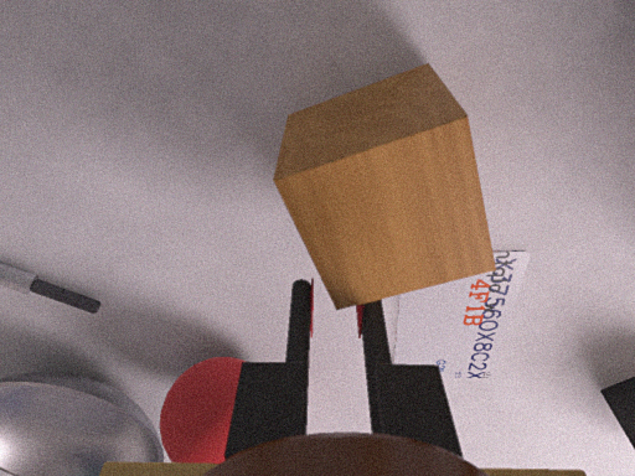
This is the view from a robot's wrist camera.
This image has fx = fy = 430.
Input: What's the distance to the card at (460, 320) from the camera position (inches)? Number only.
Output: 8
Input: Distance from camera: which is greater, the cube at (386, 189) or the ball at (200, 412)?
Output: ball
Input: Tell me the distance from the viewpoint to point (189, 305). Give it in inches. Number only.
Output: 8
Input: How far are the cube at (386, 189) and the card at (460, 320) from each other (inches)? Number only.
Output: 5
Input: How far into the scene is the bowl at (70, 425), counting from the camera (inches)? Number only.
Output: 10
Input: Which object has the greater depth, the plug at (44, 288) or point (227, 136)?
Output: plug at (44, 288)
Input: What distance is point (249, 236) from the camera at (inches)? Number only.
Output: 7
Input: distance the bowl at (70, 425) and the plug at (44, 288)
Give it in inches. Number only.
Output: 5
